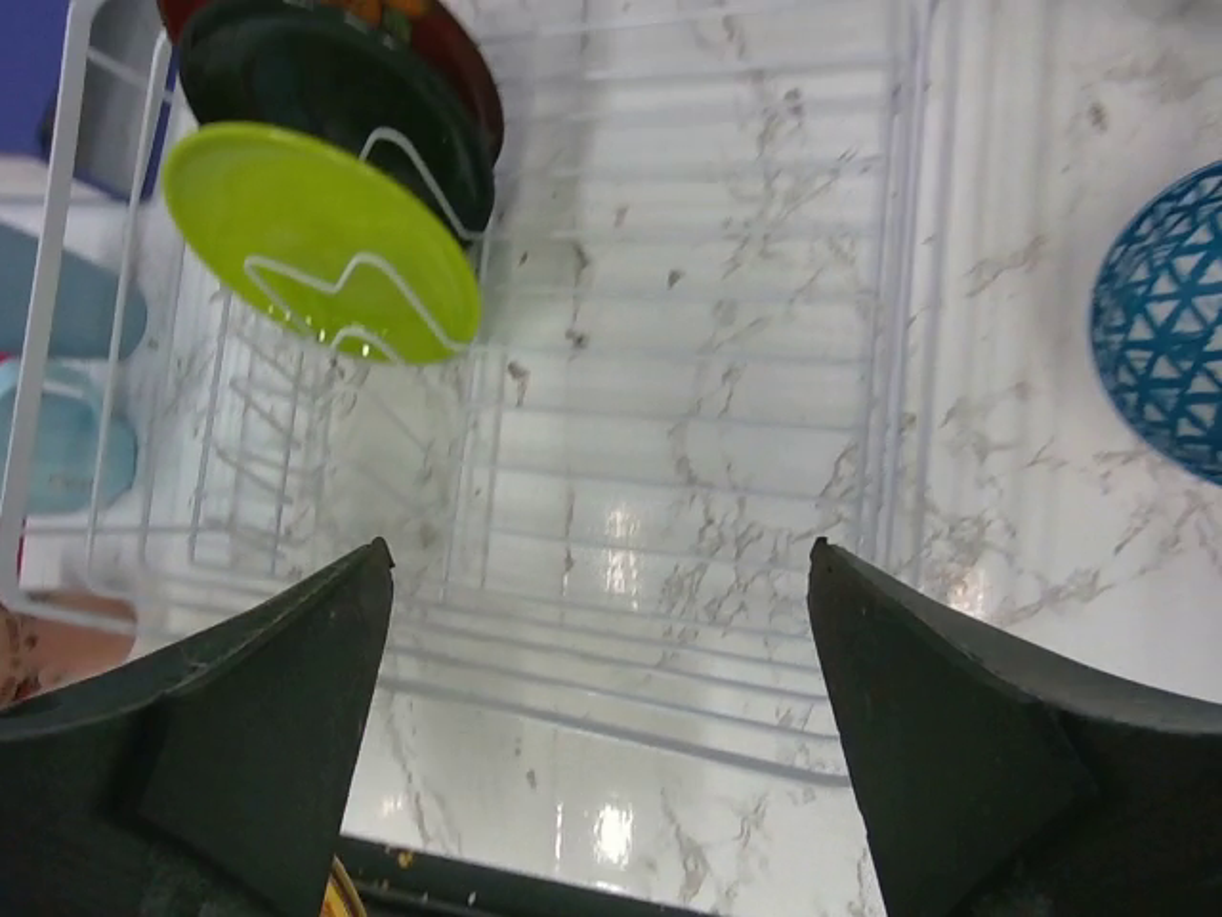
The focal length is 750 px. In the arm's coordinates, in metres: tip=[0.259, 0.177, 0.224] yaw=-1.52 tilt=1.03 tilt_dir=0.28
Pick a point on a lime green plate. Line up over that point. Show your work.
Lime green plate: pixel (298, 224)
Going straight down, the gripper lands at: (760, 555)
Gap right in the picture ≈ -0.185 m
Gap up in the picture ≈ 0.149 m
Picture right, in the arm's axes = (cos(yaw), sin(yaw)) = (cos(-1.52), sin(-1.52)) = (0.051, -0.999)
Picture up, in the arm's axes = (-sin(yaw), cos(yaw)) = (0.999, 0.051)
Move = gap right * picture right + gap up * picture up = -0.185 * (0.051, -0.999) + 0.149 * (0.999, 0.051) = (0.139, 0.192) m
New position = tip + move = (0.259, 0.177) + (0.139, 0.192) = (0.398, 0.369) m
Distance to move = sqrt(0.139^2 + 0.192^2) = 0.237 m
Already lined up (within 0.02 m)? 0.237 >= 0.02, so no
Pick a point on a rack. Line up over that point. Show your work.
Rack: pixel (600, 495)
Going straight down, the gripper lands at: (760, 555)
Gap right in the picture ≈ -0.078 m
Gap up in the picture ≈ 0.030 m
Picture right, in the arm's axes = (cos(yaw), sin(yaw)) = (cos(-1.52), sin(-1.52)) = (0.051, -0.999)
Picture up, in the arm's axes = (-sin(yaw), cos(yaw)) = (0.999, 0.051)
Move = gap right * picture right + gap up * picture up = -0.078 * (0.051, -0.999) + 0.030 * (0.999, 0.051) = (0.026, 0.079) m
New position = tip + move = (0.259, 0.177) + (0.026, 0.079) = (0.285, 0.256) m
Distance to move = sqrt(0.026^2 + 0.079^2) = 0.083 m
Already lined up (within 0.02 m)? 0.083 >= 0.02, so no
